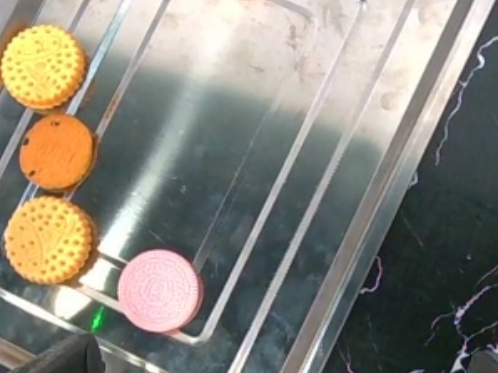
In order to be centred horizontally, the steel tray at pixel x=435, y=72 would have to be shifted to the left.
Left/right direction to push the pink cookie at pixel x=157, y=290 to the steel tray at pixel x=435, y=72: right.
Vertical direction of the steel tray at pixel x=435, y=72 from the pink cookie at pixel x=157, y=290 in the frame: up
